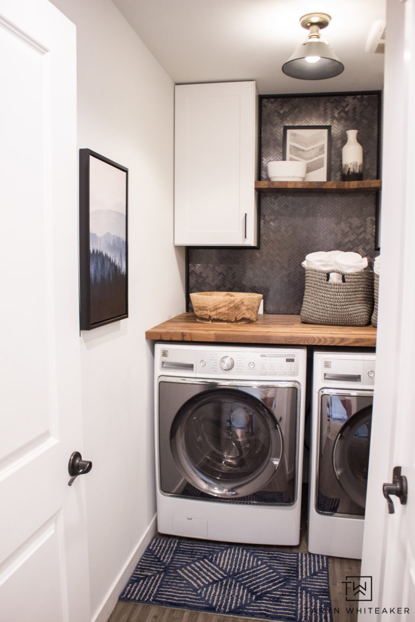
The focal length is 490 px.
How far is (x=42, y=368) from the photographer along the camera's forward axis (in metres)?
1.03

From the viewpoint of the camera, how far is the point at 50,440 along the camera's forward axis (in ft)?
3.51

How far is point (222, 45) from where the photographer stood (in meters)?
2.23

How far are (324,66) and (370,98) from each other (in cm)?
96

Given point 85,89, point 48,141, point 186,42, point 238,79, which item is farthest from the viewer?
point 238,79

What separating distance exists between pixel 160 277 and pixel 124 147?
757 millimetres

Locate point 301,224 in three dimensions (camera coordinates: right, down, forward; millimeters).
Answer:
(581, -537, 3004)

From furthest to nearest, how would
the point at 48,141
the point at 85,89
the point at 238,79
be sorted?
the point at 238,79 → the point at 85,89 → the point at 48,141

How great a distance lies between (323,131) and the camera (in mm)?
2928

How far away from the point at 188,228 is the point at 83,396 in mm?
1421

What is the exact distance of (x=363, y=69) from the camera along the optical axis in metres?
2.50

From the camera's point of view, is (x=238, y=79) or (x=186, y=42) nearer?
(x=186, y=42)

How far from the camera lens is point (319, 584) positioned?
81.2 inches

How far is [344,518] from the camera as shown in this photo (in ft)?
7.33

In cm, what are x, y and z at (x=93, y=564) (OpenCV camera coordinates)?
(-40, 90, 172)

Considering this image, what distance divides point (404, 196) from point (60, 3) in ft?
3.70

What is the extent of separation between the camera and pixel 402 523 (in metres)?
1.00

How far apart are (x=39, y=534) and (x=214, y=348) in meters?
1.34

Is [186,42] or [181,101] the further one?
[181,101]

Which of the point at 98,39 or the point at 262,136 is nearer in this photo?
the point at 98,39

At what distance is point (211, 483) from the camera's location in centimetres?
233

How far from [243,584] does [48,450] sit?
1424 millimetres

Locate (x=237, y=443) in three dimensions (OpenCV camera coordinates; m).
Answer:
(0.14, 0.63, 2.29)
